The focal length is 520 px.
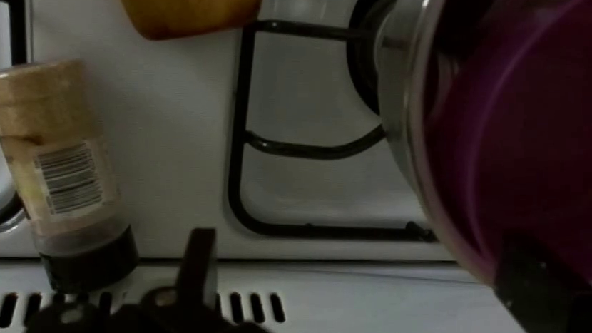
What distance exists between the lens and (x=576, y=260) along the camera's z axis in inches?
9.12

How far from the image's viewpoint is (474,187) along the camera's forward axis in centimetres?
17.9

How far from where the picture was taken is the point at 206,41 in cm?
26.4

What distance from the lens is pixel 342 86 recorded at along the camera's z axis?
0.307 meters

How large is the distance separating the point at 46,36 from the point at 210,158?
9.9cm

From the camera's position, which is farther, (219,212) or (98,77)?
(219,212)

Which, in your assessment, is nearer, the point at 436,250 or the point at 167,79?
the point at 167,79

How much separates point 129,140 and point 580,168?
21.3 centimetres

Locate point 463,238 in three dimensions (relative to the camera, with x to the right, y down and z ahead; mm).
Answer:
(60, 26, 193)

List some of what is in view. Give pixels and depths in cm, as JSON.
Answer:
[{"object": "purple bowl", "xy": [587, 125], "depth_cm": 23.6}]

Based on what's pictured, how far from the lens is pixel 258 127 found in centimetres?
29.1

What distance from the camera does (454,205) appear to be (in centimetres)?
19.0

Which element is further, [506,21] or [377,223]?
[377,223]

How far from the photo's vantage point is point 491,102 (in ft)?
0.562

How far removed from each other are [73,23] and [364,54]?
15.8 centimetres

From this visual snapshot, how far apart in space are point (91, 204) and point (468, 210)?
0.156 meters

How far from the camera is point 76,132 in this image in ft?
0.718

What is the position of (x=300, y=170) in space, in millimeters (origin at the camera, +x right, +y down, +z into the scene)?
(2, 2, 308)
